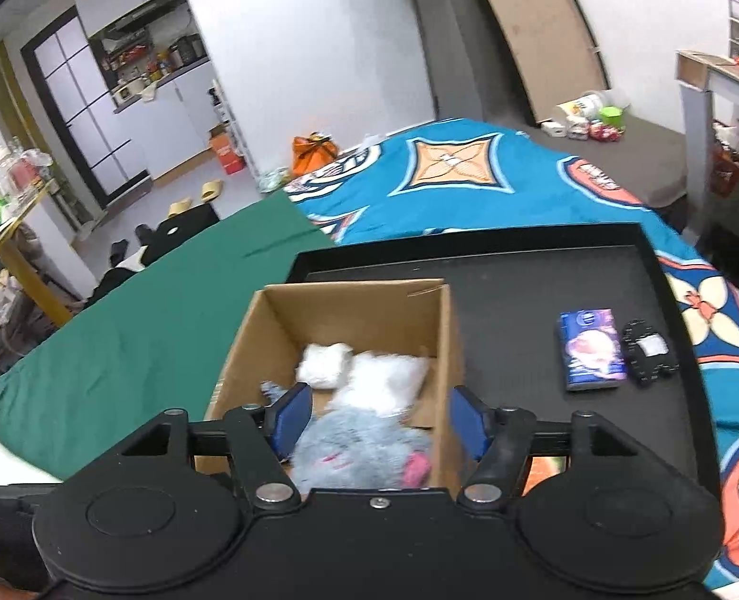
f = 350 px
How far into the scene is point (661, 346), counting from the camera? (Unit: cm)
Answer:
21.8cm.
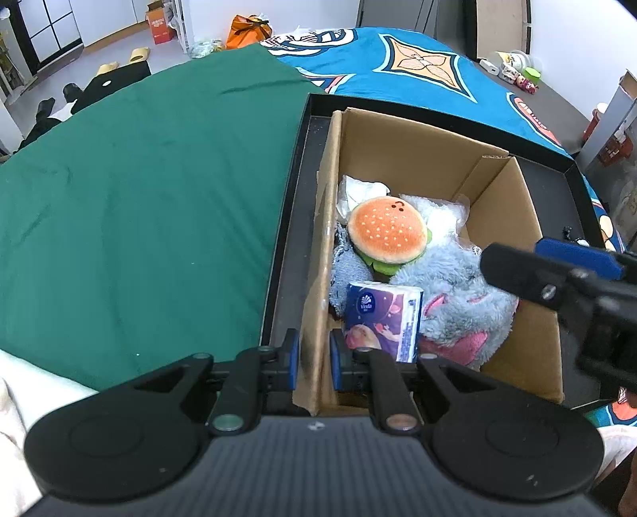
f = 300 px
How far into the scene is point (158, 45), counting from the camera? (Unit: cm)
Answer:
122.2cm.
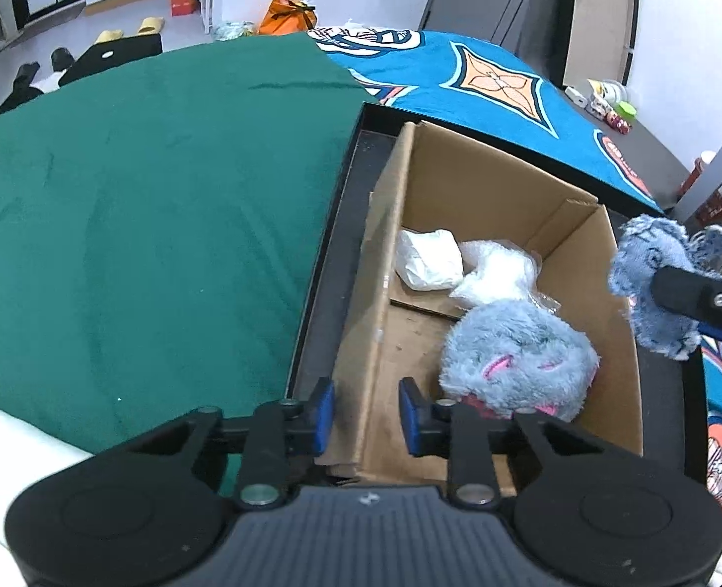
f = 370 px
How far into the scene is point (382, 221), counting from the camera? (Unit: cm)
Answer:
17.3cm.
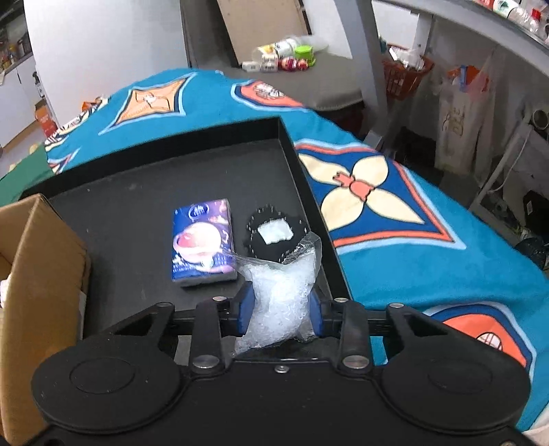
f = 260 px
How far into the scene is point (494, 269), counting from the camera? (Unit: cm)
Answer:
18.7cm.
